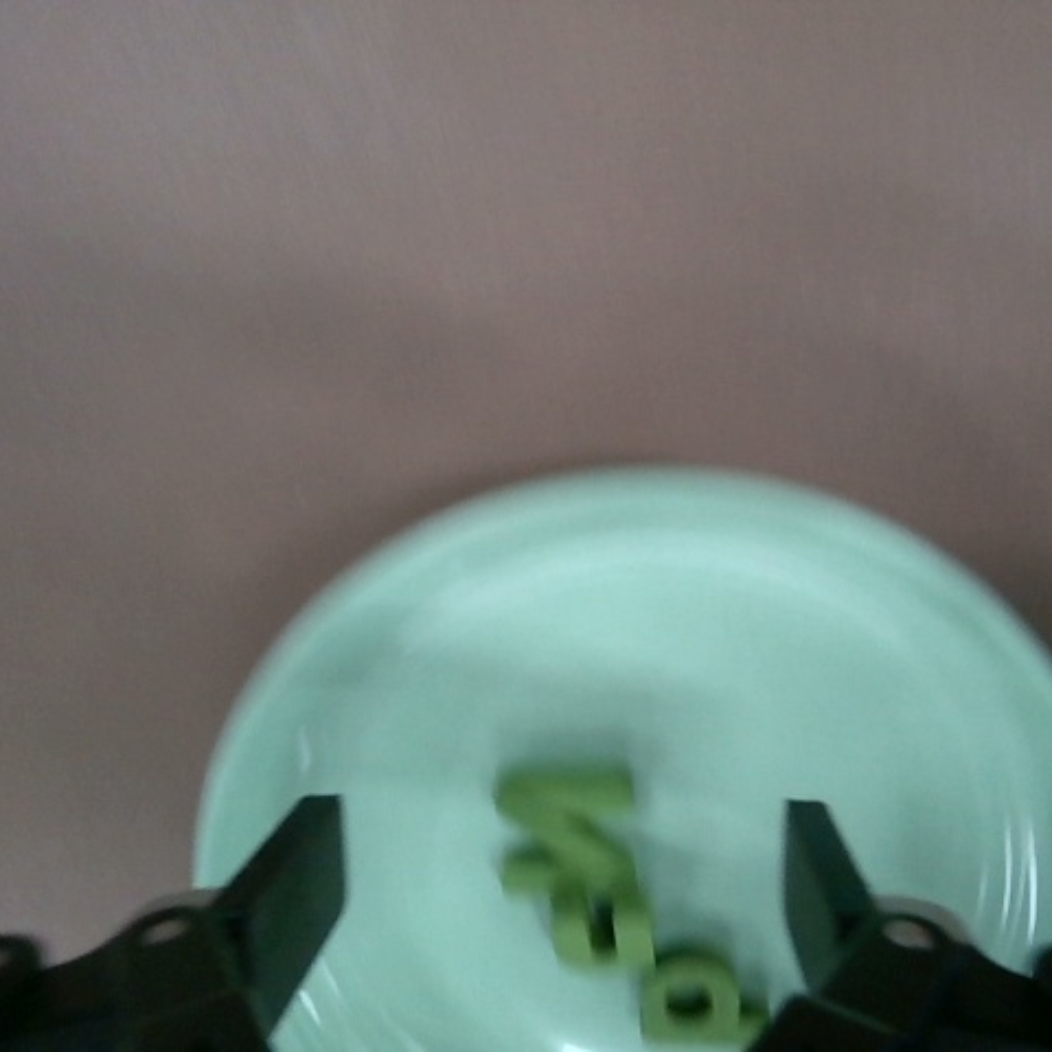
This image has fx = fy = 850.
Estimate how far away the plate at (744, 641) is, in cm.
20.7
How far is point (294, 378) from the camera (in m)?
0.18
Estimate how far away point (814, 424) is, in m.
0.18
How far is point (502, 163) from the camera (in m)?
0.17
